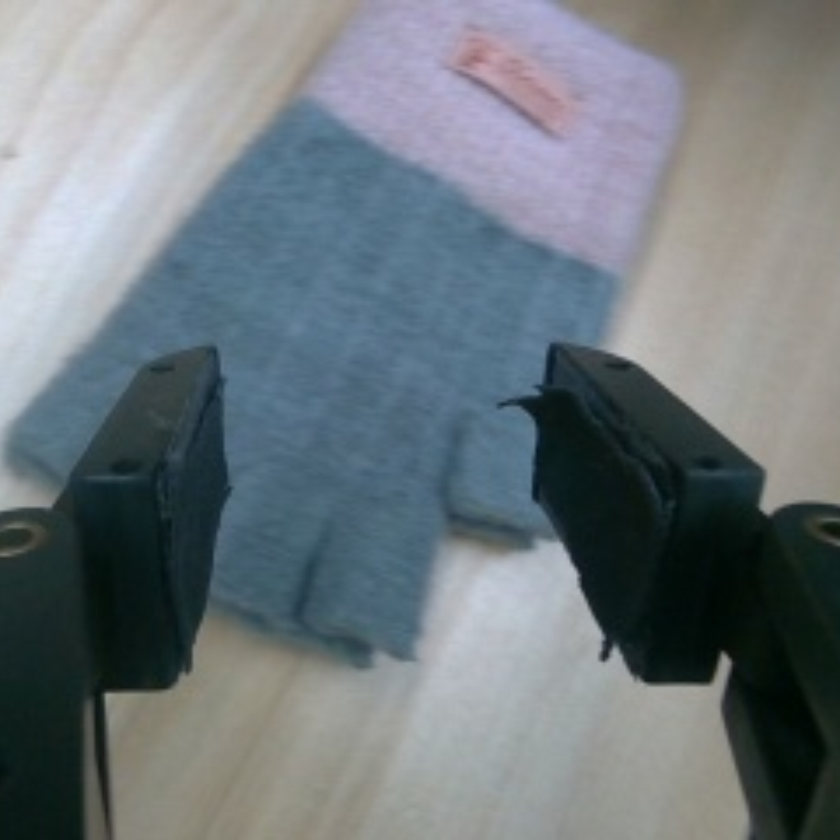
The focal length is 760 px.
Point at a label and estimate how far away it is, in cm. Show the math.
Position in the image: (488, 61)
Edges: (461, 43), (574, 118)
Size in pixels = sqrt((574 - 461)^2 + (118 - 43)^2) = 136 px
Actual size ≈ 3.9 cm
Depth = focal length * actual size / size in pixels = 760 * 3.9 / 136 = 21.8 cm
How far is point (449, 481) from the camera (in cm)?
17.7
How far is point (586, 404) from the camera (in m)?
0.10
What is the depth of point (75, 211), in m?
0.19
